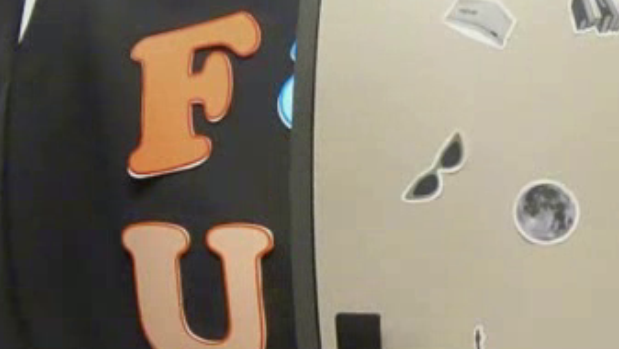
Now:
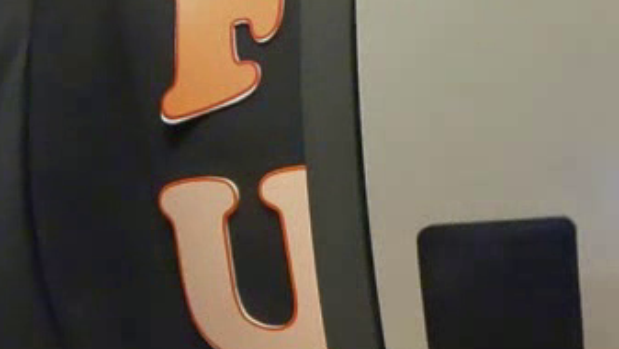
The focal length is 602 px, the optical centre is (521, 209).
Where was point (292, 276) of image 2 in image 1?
[229, 305]
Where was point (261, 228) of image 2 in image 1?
[206, 267]
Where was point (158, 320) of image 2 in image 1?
[113, 331]
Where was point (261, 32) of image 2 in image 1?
[213, 113]
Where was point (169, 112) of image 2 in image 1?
[135, 168]
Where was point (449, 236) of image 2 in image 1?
[342, 319]
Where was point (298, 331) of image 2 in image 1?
[231, 346]
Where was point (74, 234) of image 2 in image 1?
[45, 255]
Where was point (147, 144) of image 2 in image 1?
[114, 190]
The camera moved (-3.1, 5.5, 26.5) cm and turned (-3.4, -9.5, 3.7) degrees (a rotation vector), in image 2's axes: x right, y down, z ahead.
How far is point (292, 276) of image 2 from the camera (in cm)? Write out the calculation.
Same point in image 1: (229, 305)
Lens distortion: too large to triangulate
Depth by eye ≈ 74.9 cm
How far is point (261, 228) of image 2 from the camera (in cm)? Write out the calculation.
Same point in image 1: (206, 267)
Lens distortion: too large to triangulate
Depth by eye ≈ 75.6 cm
